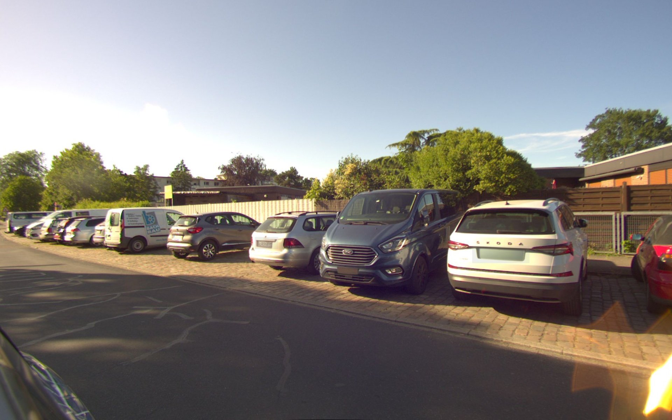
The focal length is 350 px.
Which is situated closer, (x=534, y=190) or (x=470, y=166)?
(x=534, y=190)

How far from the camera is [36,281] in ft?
27.1

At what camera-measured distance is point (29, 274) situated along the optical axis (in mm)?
9146

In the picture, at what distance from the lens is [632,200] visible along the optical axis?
30.6ft

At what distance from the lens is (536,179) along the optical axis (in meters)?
10.9

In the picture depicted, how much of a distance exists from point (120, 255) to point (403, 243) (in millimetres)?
12395

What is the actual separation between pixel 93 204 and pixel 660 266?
1948 inches

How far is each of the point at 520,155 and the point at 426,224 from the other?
6.39m

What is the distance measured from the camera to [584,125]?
63746 mm

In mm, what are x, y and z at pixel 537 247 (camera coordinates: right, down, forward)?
(2697, 493, 4554)

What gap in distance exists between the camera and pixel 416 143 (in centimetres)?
2092

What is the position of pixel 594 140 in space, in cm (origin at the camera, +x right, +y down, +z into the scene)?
(4429, -1115, 5870)

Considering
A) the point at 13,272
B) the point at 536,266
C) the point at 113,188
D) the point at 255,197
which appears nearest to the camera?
the point at 536,266

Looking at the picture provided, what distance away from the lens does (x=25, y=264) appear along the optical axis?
11.7 meters

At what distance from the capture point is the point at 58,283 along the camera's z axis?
7.85 metres

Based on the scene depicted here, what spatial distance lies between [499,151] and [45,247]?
22.5 m

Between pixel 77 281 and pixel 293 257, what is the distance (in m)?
5.13

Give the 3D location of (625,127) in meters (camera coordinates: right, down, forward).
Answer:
(48.22, -12.95, 57.16)

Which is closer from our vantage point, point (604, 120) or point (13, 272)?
point (13, 272)

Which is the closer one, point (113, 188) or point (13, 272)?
point (13, 272)

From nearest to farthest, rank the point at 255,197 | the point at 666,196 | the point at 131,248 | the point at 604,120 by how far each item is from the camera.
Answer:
the point at 666,196, the point at 131,248, the point at 255,197, the point at 604,120

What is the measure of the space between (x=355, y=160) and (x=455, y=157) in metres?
4.93

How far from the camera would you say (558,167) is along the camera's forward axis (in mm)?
19144
